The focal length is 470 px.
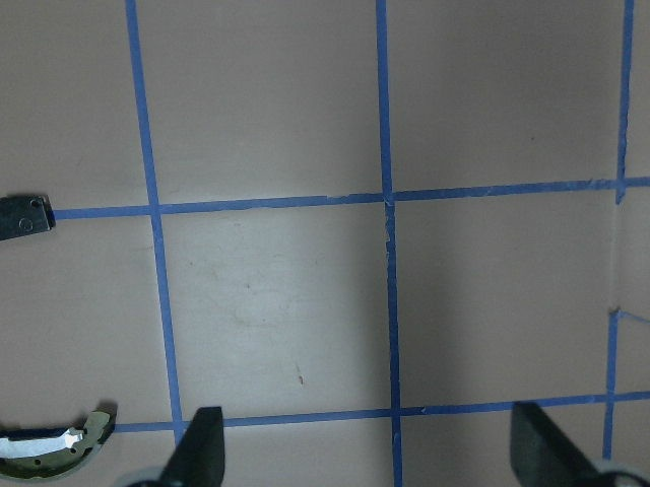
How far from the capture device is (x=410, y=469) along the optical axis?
0.537 metres

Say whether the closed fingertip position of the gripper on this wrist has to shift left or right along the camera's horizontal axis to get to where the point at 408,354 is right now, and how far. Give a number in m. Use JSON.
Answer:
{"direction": "right", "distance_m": 0.075}

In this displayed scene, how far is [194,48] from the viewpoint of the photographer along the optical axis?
0.457m

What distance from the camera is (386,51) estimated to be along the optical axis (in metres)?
0.462

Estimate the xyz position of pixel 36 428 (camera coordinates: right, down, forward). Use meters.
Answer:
(-0.326, 0.207, 0.519)

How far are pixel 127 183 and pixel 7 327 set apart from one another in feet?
0.675

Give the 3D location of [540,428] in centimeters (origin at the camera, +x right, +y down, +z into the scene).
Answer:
(5.7, 5.0, 12.6)

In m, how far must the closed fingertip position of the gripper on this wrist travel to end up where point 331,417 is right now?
0.389

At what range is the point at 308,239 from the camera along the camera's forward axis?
0.491 meters

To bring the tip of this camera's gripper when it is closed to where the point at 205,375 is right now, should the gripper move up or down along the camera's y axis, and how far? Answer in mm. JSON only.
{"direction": "down", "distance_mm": 87}

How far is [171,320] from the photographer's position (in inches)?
19.76

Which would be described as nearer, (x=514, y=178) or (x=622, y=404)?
(x=514, y=178)

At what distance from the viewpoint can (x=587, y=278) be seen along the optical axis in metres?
0.505

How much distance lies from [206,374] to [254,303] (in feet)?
0.317

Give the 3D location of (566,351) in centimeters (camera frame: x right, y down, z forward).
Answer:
(26.2, 12.1, 51.9)

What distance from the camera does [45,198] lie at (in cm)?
47.7

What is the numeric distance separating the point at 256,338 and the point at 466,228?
0.253 meters

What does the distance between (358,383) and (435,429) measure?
105 mm

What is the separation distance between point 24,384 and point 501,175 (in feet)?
1.828

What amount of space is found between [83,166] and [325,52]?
10.55 inches

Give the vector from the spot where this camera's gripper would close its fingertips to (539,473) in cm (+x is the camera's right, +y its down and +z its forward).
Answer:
(4.4, 0.3, -3.5)

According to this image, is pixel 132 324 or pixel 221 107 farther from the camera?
pixel 132 324

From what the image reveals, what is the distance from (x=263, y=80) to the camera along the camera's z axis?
1.522 ft

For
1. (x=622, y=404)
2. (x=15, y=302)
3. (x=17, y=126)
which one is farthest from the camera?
(x=622, y=404)

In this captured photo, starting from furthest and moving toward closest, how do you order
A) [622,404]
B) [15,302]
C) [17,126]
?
[622,404] → [15,302] → [17,126]

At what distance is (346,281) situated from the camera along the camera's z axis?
50.0 cm

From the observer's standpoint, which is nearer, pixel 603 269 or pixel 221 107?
pixel 221 107
